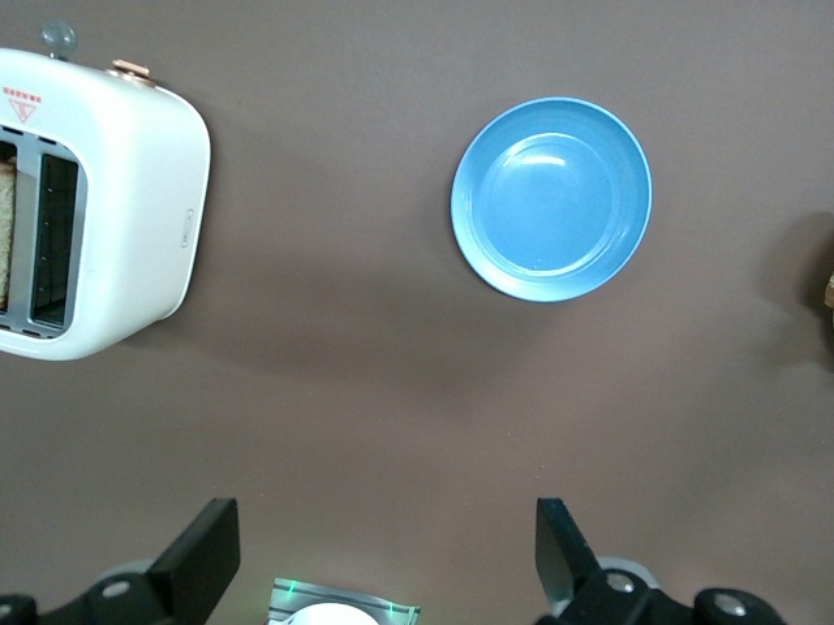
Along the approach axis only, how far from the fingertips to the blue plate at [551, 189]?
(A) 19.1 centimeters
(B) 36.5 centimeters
(B)
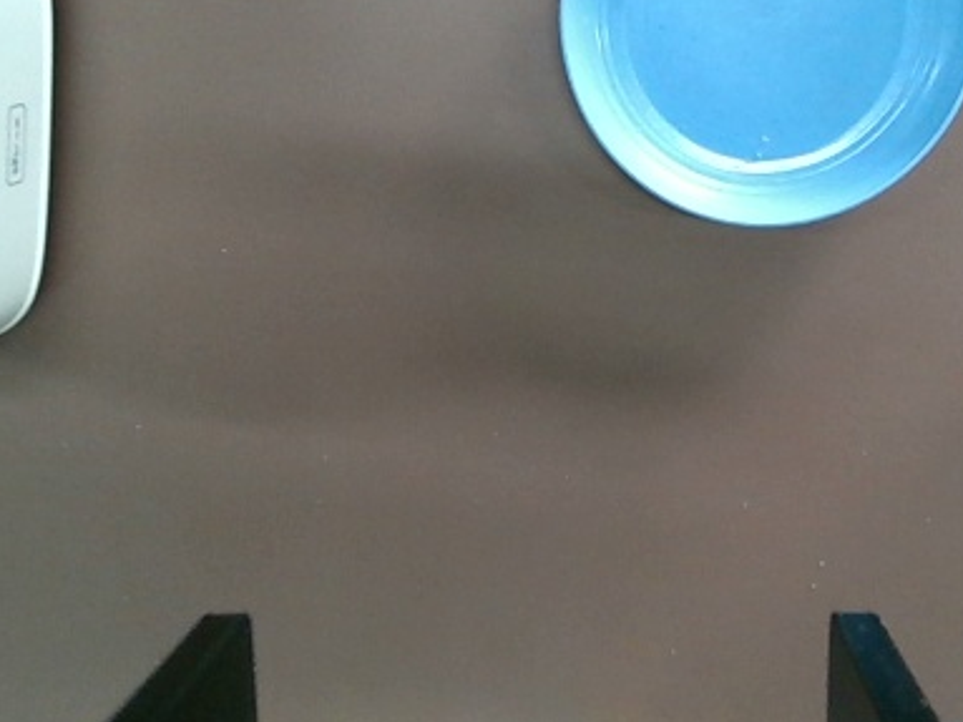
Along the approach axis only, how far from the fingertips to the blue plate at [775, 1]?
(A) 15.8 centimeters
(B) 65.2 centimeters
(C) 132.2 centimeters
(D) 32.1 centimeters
(D)
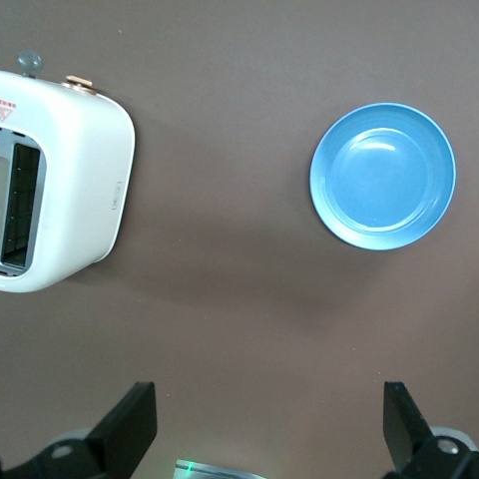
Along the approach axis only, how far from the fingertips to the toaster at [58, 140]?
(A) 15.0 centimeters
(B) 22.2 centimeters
(B)
